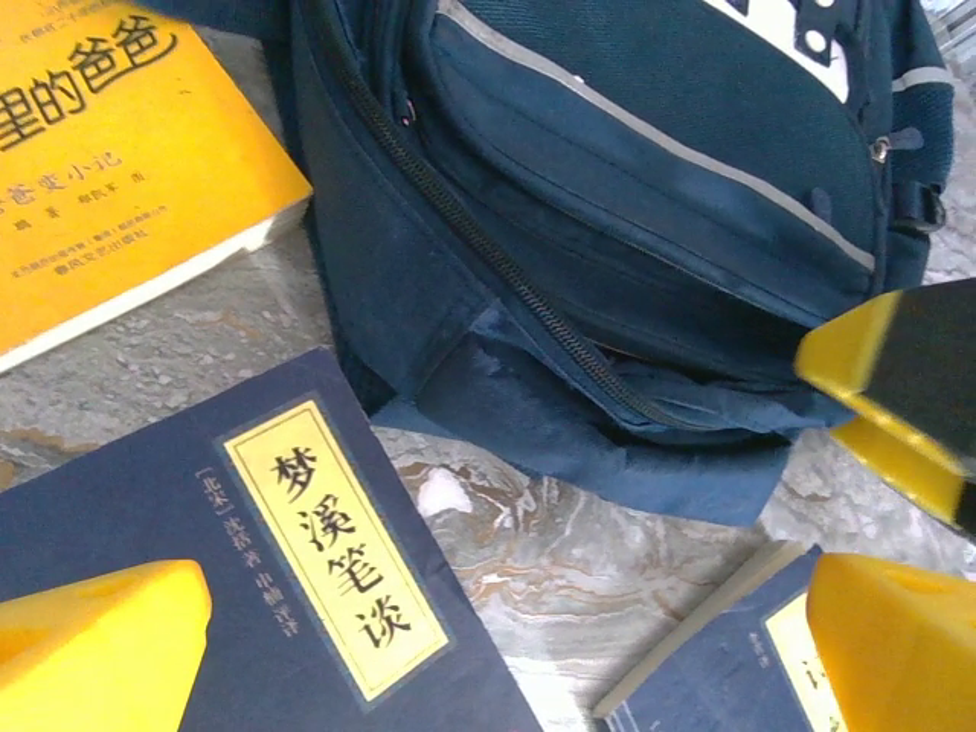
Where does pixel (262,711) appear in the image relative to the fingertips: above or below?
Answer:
Below.
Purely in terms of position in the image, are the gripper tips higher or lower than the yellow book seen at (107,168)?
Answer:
Lower.
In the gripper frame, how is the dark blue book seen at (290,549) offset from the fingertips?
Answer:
Left 6.2 cm, down 5.8 cm, forward 6.9 cm.
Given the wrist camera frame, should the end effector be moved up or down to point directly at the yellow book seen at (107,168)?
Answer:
up
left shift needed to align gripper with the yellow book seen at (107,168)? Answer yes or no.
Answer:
Yes.
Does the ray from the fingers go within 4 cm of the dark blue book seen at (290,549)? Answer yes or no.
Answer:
No.
